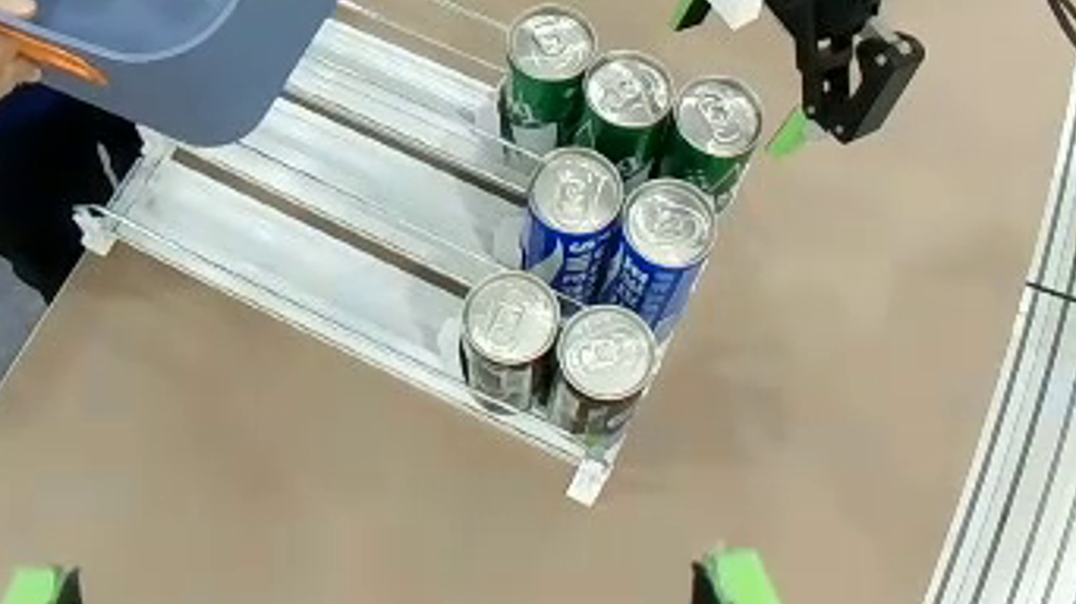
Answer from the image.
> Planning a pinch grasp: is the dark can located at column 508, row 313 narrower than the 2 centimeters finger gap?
No
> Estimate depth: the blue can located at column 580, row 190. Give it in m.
Estimated at 0.596 meters.
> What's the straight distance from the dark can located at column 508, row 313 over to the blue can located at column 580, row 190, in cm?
Estimated: 7.6 centimeters.
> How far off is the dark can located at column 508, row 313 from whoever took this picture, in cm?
It's roughly 59.0 centimeters from the lens.
